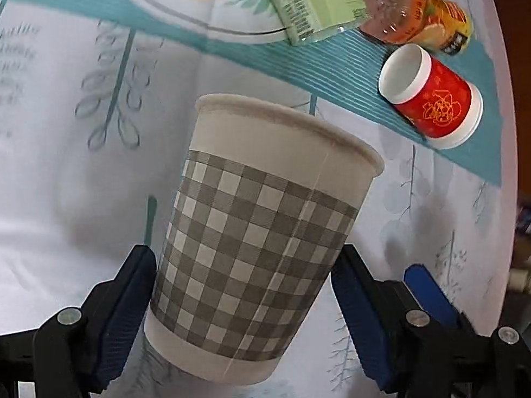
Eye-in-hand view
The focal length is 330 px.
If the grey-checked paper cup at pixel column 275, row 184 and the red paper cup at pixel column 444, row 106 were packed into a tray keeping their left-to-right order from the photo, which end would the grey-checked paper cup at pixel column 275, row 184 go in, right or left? left
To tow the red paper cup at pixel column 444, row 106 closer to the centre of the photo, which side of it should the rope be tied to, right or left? left
